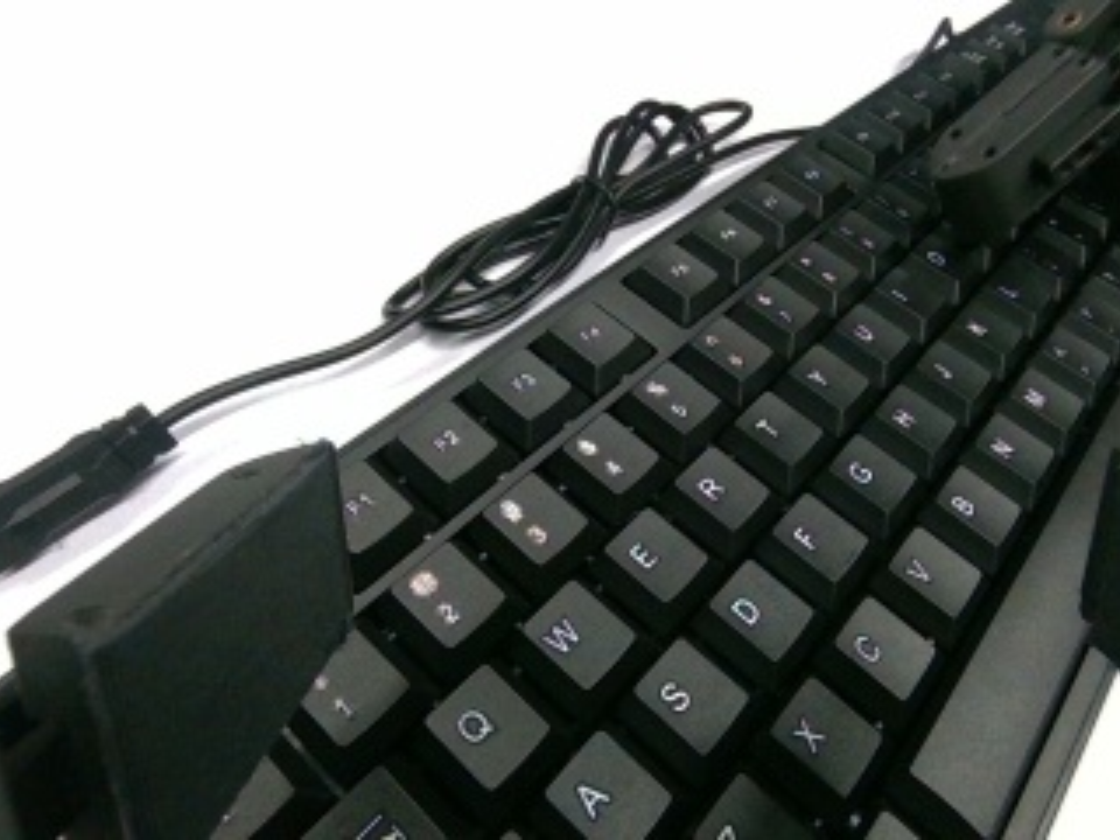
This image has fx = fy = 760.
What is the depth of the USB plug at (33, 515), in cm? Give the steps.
Physical span ≈ 1.3 cm
Opposite edges: (12, 477), (48, 541)
Span in the image = √((48 - 12)² + (541 - 477)²) = 73 px
Distance = focal length × physical span / span in the image = 760 × 1.3 / 73 = 13.5 cm
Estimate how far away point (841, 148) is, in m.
0.216
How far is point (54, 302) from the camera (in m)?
0.168
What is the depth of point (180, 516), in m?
0.073
